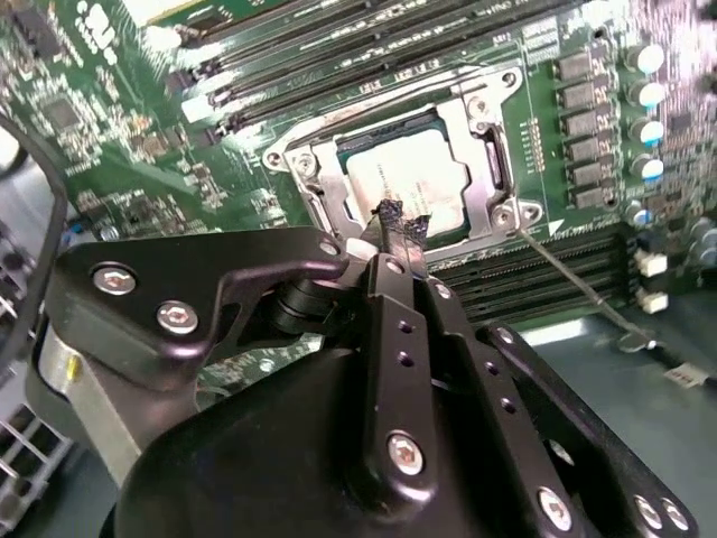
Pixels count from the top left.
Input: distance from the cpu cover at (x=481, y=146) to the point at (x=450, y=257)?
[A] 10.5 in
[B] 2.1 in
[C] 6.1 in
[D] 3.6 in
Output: B
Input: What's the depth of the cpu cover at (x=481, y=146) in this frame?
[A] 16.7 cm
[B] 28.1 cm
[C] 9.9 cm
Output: A
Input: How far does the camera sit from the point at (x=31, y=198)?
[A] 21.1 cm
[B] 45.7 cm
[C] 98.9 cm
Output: A
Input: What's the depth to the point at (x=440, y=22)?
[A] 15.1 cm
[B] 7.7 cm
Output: A
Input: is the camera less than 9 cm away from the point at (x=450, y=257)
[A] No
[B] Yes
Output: A
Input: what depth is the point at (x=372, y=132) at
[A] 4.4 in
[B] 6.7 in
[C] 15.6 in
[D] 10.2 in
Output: B
